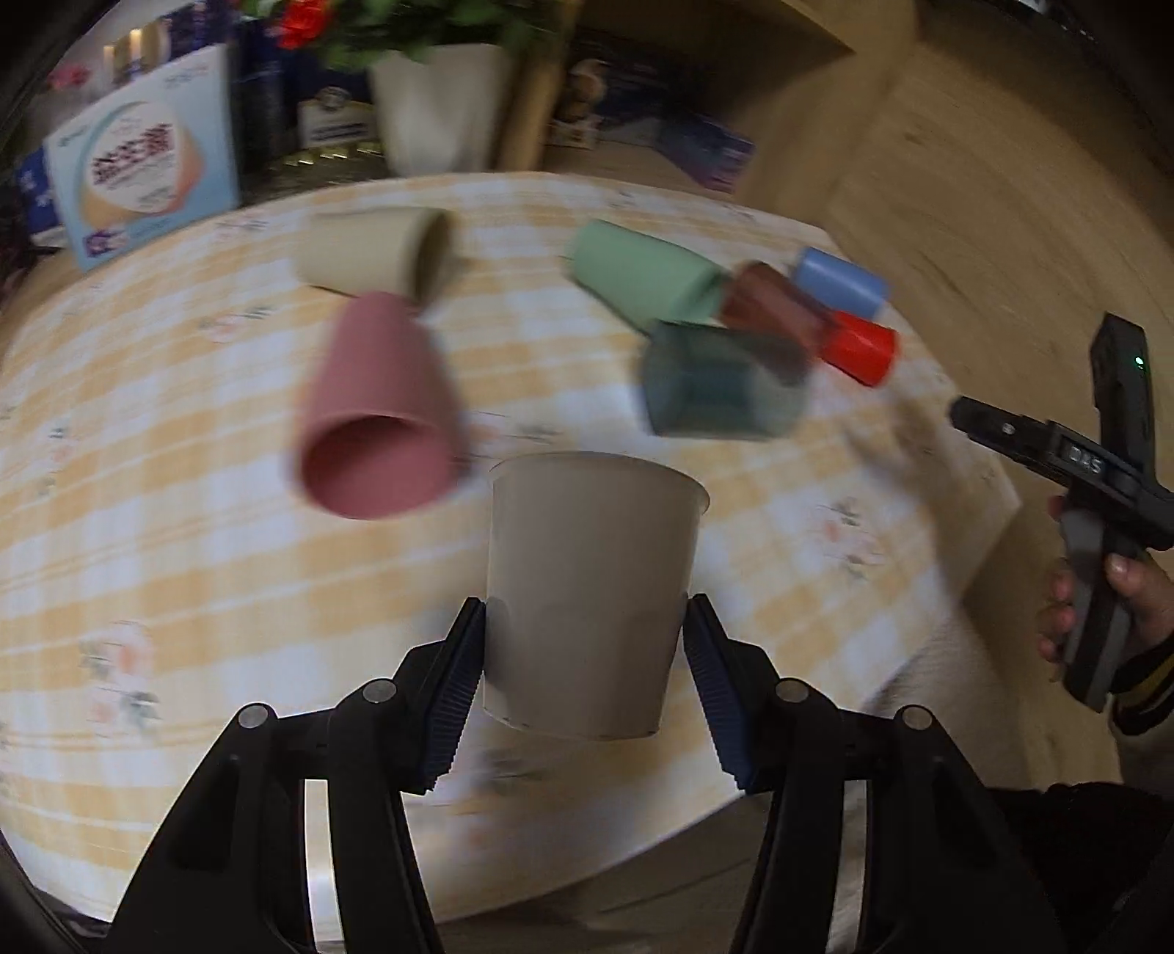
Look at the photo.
Q1. Would shoving the pink cup located at (381, 445) leftward bring it closer to the middle of the picture?
A1. no

Q2. Applying a synthetic depth-of-field filter focused right near the lens, which would lose more detail, the beige cup located at (593, 538) or the pink cup located at (381, 445)?
A2. the pink cup

Q3. If a scanner moves across this frame right to left, which of the pink cup located at (381, 445) or the beige cup located at (593, 538) gets scanned earlier?
A3. the beige cup

